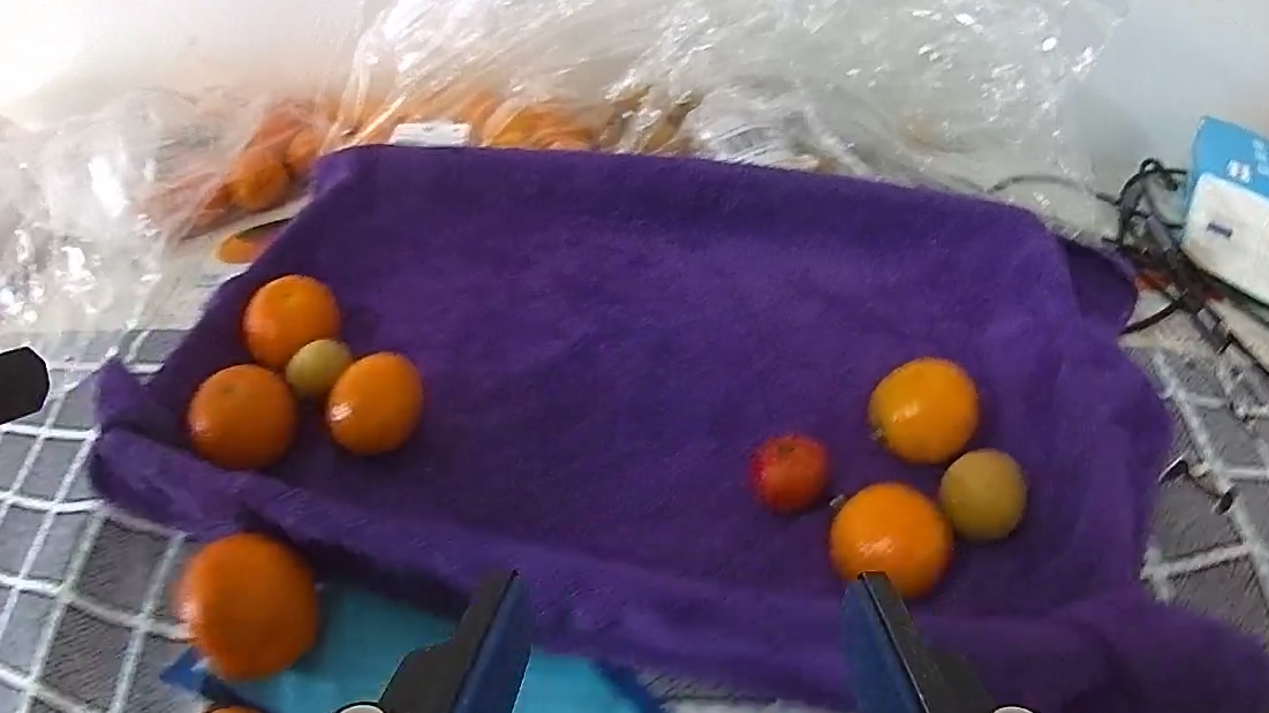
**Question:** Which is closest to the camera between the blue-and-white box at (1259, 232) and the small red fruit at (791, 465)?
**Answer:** the small red fruit

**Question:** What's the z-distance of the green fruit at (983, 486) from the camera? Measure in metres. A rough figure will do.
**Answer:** 0.19 m

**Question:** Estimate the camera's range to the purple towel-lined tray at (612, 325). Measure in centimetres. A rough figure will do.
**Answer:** 27 cm

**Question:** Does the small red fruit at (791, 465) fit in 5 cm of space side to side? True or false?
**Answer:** true

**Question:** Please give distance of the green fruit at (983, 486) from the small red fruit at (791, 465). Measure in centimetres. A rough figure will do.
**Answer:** 6 cm

